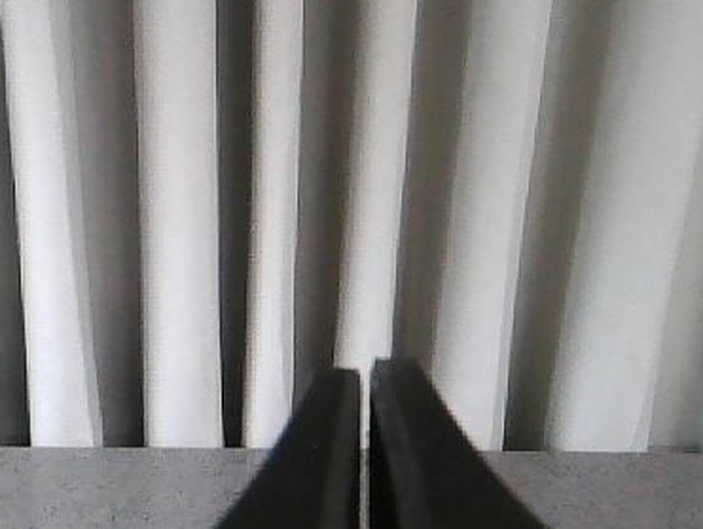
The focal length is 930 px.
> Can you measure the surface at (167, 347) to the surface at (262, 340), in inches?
2.9
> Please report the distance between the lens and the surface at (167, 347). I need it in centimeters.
73.8
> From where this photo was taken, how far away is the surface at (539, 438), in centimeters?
81.0
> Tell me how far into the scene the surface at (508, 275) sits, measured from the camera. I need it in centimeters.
71.5
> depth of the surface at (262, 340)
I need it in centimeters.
73.9
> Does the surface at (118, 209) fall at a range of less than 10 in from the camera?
No.
